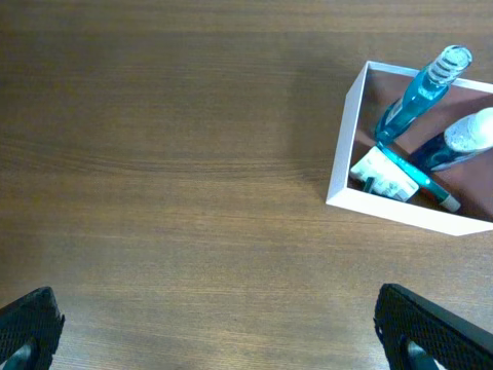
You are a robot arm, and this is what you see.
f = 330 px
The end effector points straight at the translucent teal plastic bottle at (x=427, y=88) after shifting 25 centimeters to the right and 0 centimeters up.
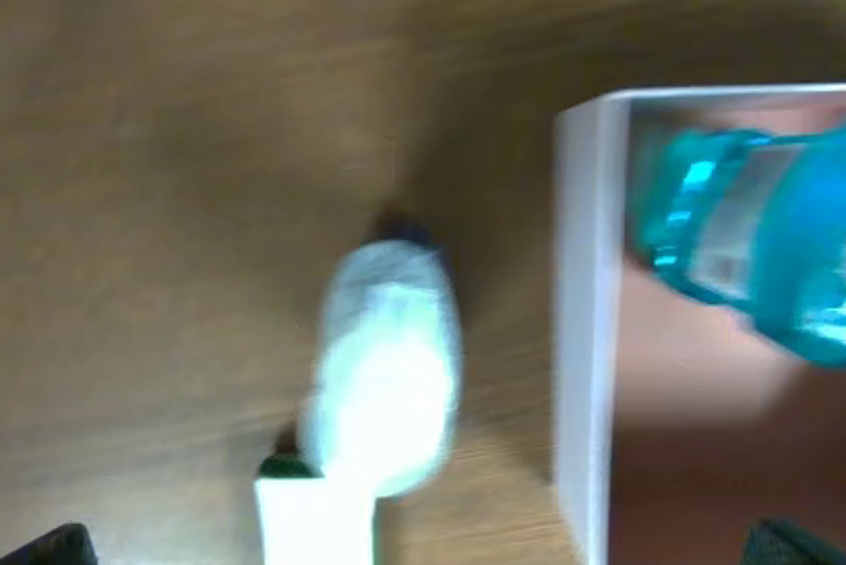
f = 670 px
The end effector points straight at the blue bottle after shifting 11 centimeters to the right and 1 centimeter up.
